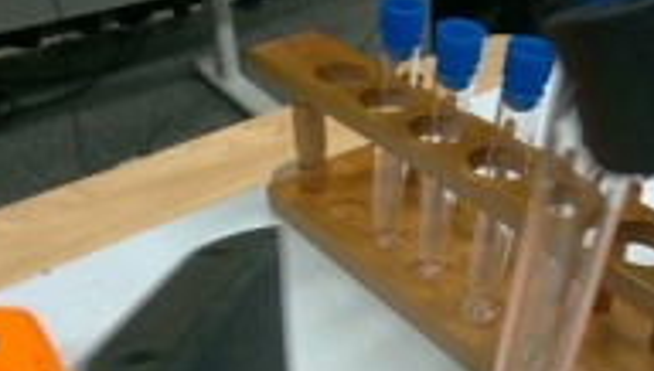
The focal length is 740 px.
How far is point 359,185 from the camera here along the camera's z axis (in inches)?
14.56

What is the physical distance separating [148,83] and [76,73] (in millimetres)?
200

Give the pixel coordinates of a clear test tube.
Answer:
(553,304)

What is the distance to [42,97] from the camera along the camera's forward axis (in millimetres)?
1926

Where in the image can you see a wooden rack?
(625, 297)

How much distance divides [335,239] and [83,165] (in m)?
1.415

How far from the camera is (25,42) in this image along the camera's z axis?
2112 mm

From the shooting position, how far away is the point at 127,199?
17.23 inches

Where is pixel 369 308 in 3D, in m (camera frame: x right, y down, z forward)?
(0.019, 0.053, 0.317)

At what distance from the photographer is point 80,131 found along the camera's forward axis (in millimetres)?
1785

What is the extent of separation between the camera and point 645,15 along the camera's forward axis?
0.083 m

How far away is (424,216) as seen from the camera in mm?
305

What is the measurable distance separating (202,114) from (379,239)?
153.6cm

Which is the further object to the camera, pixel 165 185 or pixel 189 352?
pixel 165 185

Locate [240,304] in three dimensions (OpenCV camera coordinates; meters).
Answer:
(-0.010, 0.014, 0.087)

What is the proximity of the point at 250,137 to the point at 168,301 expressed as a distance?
40.5 centimetres

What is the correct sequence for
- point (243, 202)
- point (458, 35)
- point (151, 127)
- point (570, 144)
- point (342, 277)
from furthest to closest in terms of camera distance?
point (151, 127) → point (243, 202) → point (342, 277) → point (458, 35) → point (570, 144)

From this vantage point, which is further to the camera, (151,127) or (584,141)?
(151,127)

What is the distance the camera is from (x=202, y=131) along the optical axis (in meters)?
1.761
